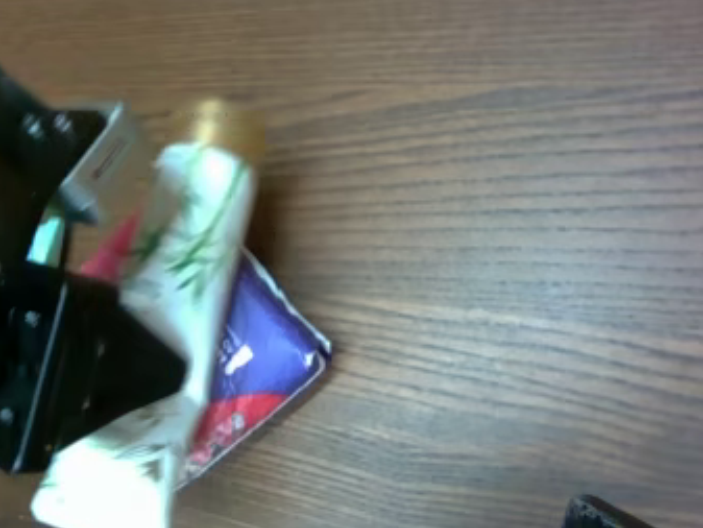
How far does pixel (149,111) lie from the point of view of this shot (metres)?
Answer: 0.429 metres
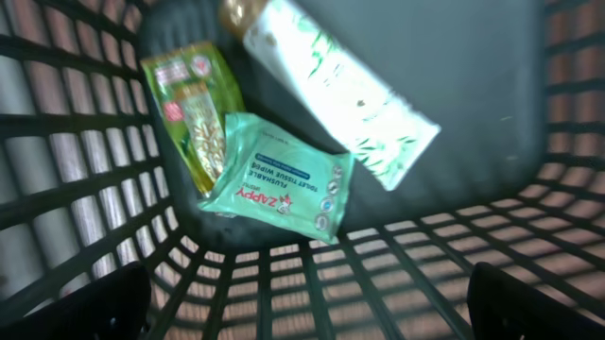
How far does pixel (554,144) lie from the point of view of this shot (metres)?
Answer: 0.286 metres
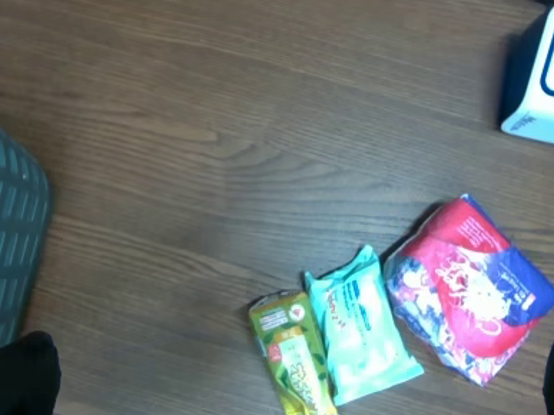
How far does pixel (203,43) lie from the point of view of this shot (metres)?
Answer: 0.493 metres
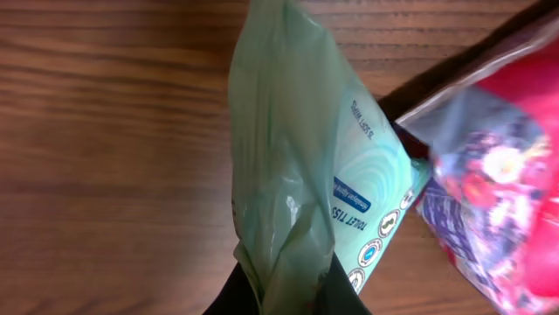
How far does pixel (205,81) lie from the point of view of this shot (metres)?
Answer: 0.135 metres
